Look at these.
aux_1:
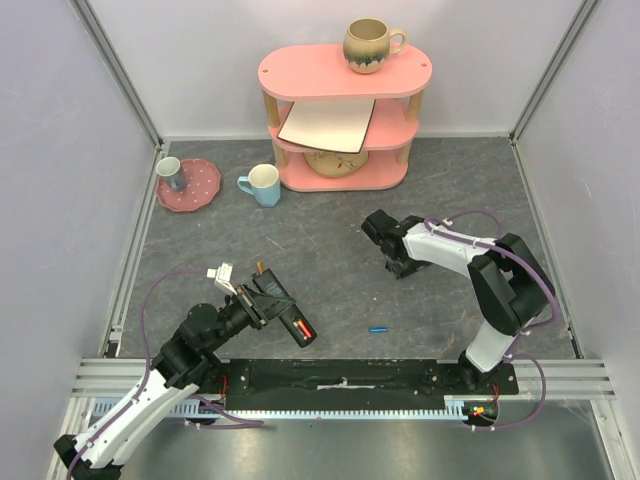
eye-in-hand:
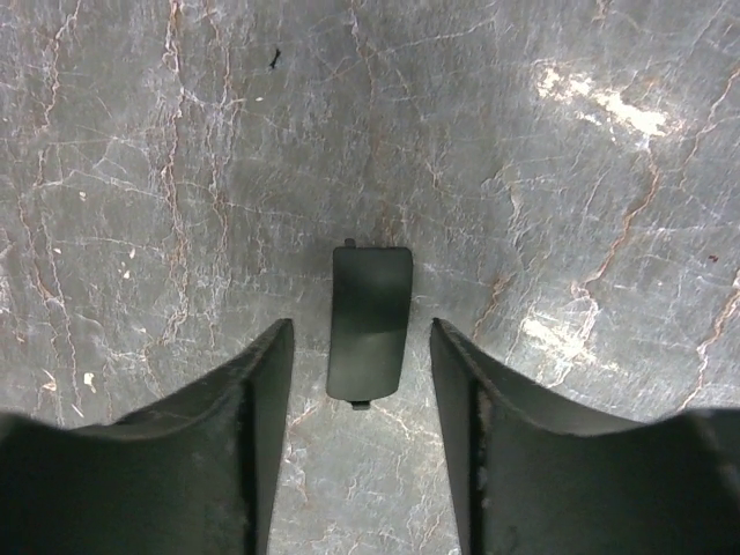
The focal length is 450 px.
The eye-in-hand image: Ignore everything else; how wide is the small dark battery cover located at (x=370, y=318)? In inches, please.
1.0

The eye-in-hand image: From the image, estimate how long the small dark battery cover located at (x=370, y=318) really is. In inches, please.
2.2

